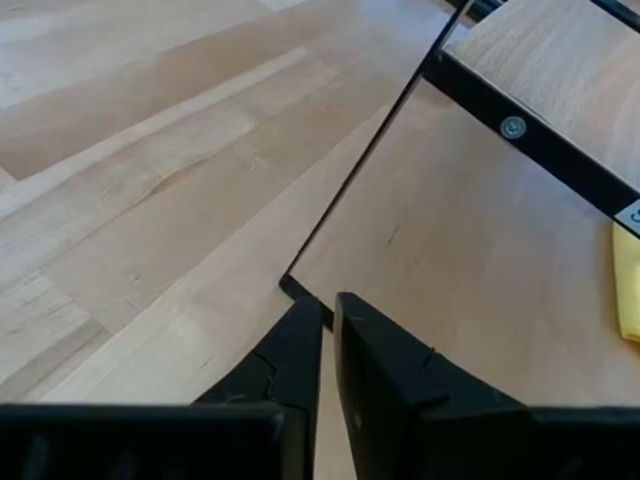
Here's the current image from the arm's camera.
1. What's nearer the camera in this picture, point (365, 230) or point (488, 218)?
point (365, 230)
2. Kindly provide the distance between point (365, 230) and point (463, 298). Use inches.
3.1
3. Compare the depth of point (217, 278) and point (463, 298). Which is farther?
point (463, 298)
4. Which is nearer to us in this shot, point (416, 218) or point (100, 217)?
point (100, 217)
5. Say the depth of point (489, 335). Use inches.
11.8
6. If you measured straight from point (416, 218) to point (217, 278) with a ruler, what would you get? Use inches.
6.4
